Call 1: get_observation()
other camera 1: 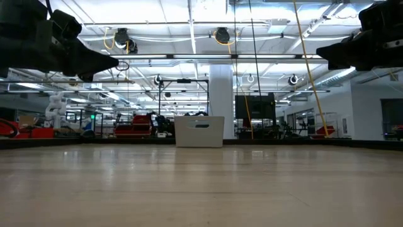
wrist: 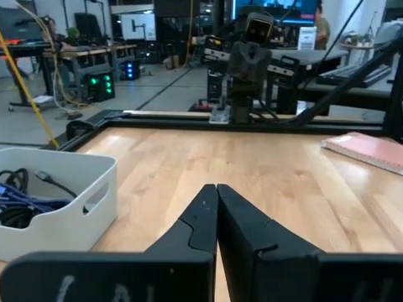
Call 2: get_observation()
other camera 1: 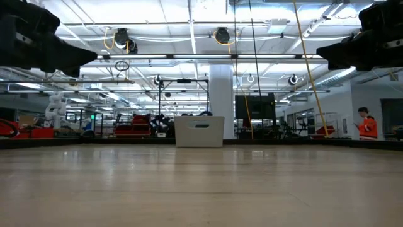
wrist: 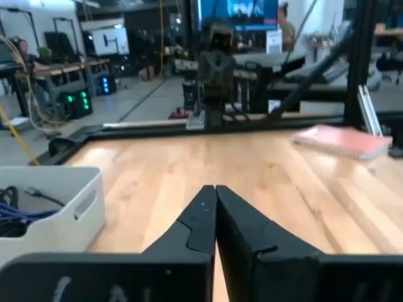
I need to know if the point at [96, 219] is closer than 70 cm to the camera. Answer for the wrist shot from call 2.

yes

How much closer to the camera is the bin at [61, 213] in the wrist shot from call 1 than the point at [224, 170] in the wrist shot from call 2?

29 cm

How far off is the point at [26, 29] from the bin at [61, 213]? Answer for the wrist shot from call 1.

approx. 454 cm

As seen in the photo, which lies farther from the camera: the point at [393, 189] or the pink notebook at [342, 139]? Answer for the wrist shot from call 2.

the pink notebook at [342, 139]

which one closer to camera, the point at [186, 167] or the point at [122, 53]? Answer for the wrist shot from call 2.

the point at [186, 167]

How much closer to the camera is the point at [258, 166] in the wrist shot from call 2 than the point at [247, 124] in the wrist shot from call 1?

17 cm

